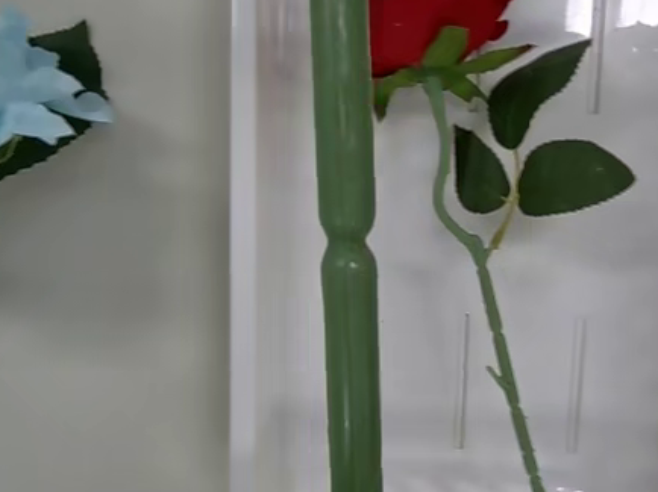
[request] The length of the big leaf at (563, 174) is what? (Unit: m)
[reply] 0.045 m end to end.
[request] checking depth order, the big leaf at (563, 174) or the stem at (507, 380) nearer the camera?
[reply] The big leaf, by the look of it.
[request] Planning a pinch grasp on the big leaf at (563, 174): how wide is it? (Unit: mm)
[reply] Somewhere near 30 mm.
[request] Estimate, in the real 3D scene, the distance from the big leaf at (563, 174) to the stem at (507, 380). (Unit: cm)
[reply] Roughly 11.7 cm in a straight line.
